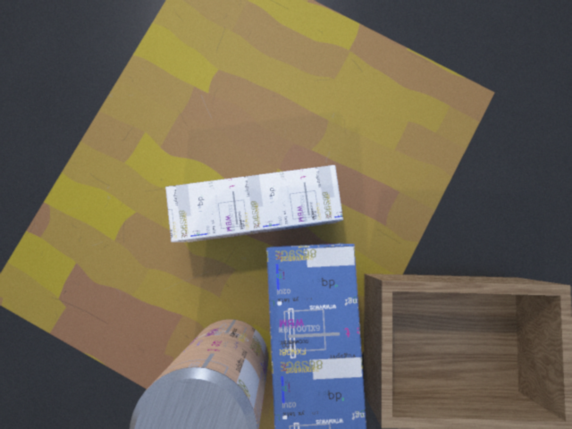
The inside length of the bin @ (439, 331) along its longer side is 120 millimeters.
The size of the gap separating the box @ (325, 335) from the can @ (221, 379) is 7 millimeters.
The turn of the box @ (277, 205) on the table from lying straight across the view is 7 degrees.
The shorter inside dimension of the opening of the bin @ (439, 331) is 86 millimeters.
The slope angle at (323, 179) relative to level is 0 degrees.
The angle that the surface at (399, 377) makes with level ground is 0 degrees.
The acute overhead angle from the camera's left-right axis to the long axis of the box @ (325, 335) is 87 degrees.
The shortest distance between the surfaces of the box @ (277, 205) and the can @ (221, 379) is 70 millimeters.
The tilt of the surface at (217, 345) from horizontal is 90 degrees.
